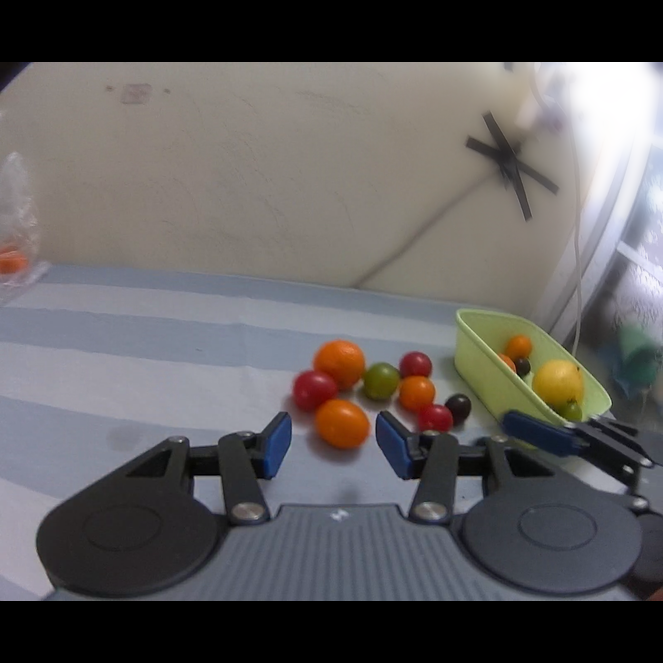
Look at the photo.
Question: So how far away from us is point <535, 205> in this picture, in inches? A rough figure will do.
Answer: Approximately 16 inches.

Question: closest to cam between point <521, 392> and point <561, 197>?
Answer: Point <521, 392>.

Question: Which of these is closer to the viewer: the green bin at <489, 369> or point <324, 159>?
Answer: The green bin at <489, 369>.

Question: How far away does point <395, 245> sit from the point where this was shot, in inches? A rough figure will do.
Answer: Approximately 16 inches.

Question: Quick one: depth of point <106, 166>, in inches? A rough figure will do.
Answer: Approximately 9 inches.

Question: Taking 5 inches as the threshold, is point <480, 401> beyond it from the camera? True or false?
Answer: True.

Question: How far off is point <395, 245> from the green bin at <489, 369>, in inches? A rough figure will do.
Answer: Approximately 9 inches.

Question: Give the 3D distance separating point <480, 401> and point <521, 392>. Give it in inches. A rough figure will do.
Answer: Approximately 2 inches.

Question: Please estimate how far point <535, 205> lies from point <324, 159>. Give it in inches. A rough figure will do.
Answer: Approximately 14 inches.

